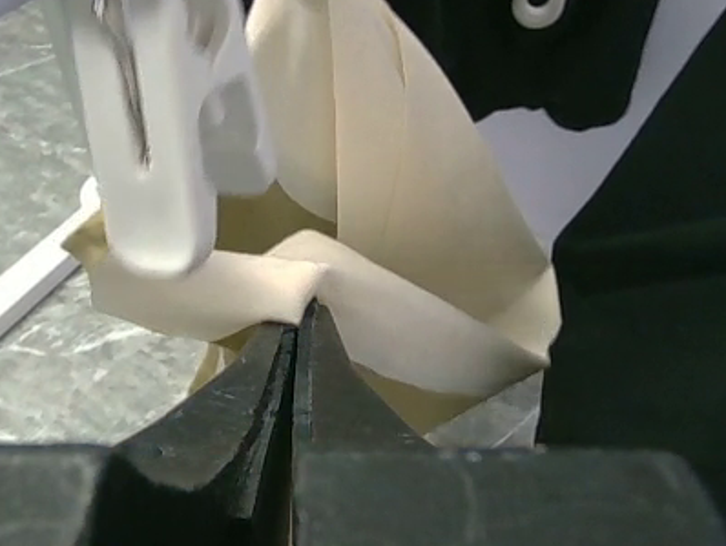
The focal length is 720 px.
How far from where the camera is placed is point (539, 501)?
33 mm

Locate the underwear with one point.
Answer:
(404, 163)

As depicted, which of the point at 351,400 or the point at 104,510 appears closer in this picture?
the point at 104,510

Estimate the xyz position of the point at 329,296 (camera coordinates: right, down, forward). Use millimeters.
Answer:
(-7, 5, 143)

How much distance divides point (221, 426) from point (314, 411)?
0.039 ft

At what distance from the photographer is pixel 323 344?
0.120 metres

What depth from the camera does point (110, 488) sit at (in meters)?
0.035

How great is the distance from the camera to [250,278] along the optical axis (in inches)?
5.18

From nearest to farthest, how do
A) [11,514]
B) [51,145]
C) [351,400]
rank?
[11,514] < [351,400] < [51,145]

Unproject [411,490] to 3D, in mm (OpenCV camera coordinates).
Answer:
(2, 10, 33)

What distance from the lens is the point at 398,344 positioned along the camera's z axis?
0.164m

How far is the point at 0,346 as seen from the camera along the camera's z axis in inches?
21.04

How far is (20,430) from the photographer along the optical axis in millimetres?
494

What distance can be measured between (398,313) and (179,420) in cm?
8.0

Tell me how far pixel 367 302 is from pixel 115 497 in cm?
11.7

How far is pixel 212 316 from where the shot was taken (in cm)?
13.3

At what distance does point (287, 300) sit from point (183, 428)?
52 mm
